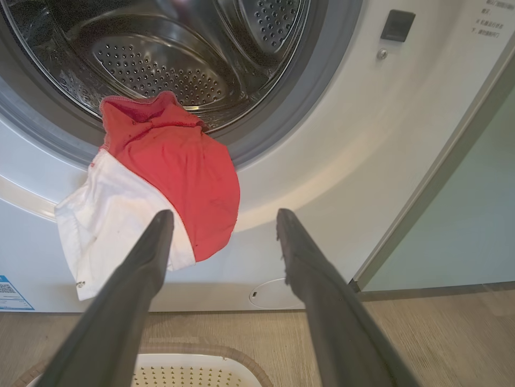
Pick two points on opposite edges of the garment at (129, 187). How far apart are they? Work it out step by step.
Real span ≈ 18.1 cm
Edge pixels: (55, 211), (228, 156)
Span in the image = √((228 − 55)² + (211 − 156)²) = 182 px
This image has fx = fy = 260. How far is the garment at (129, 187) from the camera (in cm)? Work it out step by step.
Distance = focal length × real span / span in the image = 260 × 18.1 / 182 = 25.9 cm
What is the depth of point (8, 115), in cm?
23.2
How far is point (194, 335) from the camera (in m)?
0.470
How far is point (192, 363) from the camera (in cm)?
32.4
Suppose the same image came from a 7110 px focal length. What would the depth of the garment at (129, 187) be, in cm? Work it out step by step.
Distance = focal length × real span / span in the image = 7110 × 18.1 / 182 = 707.1 cm
